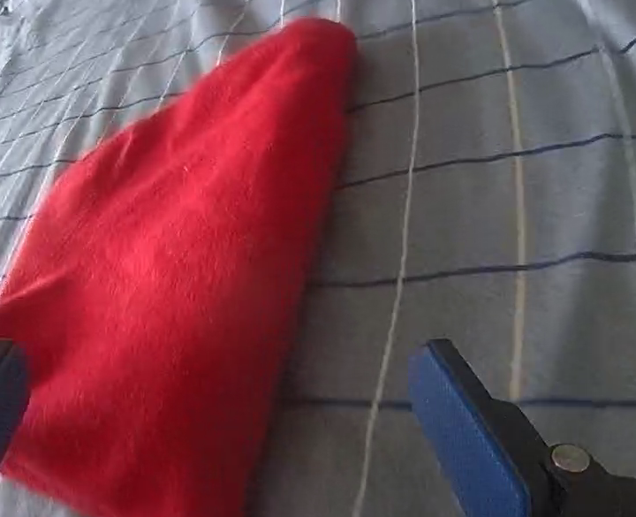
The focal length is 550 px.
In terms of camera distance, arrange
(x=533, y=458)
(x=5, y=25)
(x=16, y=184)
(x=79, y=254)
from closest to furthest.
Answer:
(x=533, y=458) → (x=79, y=254) → (x=16, y=184) → (x=5, y=25)

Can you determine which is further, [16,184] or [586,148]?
[16,184]

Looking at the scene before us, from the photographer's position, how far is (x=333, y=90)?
0.822 feet

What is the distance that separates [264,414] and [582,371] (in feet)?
0.353

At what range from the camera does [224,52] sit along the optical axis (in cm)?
35.0

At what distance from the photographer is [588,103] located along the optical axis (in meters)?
0.199

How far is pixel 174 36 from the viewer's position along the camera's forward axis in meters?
0.409

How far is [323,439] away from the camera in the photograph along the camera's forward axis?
180 mm

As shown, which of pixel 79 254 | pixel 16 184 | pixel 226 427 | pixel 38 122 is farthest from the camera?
pixel 38 122

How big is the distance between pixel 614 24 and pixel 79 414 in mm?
281

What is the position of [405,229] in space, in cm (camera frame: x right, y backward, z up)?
(3.4, -21.1, 1.1)

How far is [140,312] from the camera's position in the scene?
20.6cm

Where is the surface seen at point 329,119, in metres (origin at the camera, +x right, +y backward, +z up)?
(0.006, -0.243, 0.062)

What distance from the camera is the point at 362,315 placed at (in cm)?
20.0

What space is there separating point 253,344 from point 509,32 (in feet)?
0.606

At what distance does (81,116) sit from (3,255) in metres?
0.137

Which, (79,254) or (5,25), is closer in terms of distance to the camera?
(79,254)

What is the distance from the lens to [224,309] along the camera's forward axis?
0.193 meters

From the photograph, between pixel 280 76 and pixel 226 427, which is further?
pixel 280 76

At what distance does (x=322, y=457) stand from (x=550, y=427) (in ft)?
0.246

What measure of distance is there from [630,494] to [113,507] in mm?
169

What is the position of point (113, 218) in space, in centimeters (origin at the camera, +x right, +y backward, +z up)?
(-10.1, -25.6, 1.9)

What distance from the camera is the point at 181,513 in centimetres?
16.5
